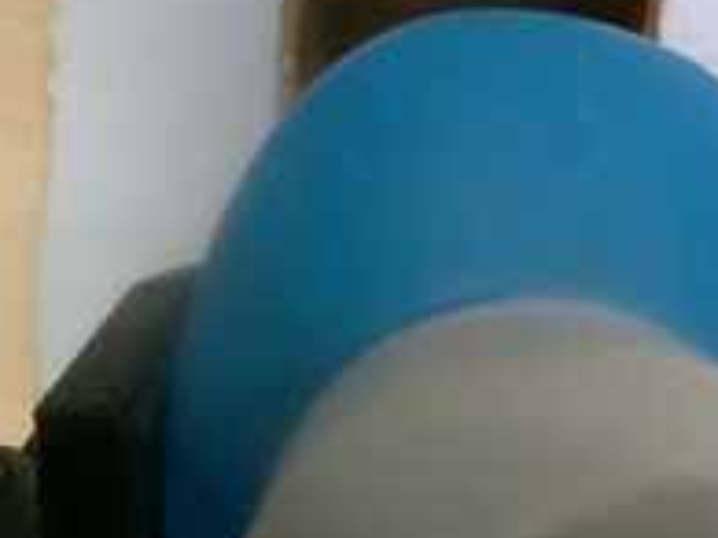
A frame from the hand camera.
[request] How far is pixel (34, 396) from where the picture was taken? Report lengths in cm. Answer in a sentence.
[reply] Along the camera's viewing axis, pixel (34, 396) is 43.2cm out.
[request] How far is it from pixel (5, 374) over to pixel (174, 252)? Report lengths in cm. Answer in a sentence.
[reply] From pixel (5, 374) to pixel (174, 252) it is 12.2cm.
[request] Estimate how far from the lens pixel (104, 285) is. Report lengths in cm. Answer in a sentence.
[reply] In this image, the depth of pixel (104, 285) is roughly 40.8cm.
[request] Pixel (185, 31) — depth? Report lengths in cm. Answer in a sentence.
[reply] Pixel (185, 31) sits 38.3cm from the camera.
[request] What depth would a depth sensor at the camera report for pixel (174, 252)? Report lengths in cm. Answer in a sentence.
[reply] From the lens, pixel (174, 252) is about 40.2cm away.
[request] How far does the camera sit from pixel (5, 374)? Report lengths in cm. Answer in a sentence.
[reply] From the viewpoint of this photo, pixel (5, 374) is 43.1cm away.
